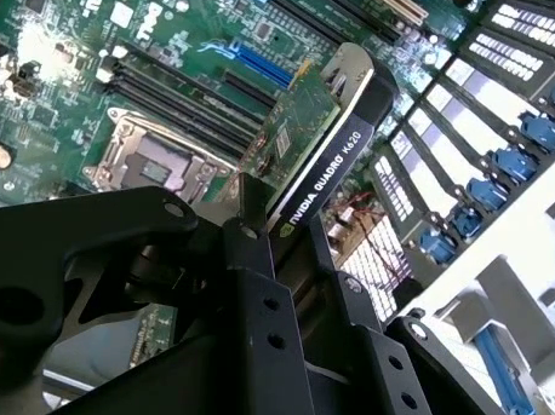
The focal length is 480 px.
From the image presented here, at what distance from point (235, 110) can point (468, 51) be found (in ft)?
0.540

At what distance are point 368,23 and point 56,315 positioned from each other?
0.311 metres

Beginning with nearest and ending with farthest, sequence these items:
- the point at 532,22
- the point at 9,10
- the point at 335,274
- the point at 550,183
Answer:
the point at 335,274
the point at 550,183
the point at 532,22
the point at 9,10

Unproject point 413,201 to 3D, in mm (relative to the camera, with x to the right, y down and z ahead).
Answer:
(85, -4, 303)

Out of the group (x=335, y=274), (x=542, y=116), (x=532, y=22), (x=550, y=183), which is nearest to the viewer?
(x=335, y=274)

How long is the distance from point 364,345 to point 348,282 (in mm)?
31

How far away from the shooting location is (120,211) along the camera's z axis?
9.7cm

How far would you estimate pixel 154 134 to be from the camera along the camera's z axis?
36.4 centimetres

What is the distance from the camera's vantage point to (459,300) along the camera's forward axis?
482 mm

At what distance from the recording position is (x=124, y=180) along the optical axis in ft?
1.253

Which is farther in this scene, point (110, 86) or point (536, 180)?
point (110, 86)

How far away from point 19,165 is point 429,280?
31.7 centimetres

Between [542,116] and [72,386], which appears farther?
[72,386]

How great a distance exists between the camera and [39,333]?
63 millimetres

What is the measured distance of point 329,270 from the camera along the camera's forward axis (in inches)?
5.00

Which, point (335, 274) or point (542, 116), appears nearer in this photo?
point (335, 274)

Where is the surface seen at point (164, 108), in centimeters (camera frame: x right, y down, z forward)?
(-8.4, -7.3, 35.5)

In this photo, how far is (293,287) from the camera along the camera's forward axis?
0.133 metres

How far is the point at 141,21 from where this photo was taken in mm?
327

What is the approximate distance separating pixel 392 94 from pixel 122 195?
0.236 feet

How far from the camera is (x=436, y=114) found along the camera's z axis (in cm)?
33.1

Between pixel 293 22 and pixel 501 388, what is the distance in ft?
1.116

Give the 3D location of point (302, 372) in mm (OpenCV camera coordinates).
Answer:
(4, 27, 77)
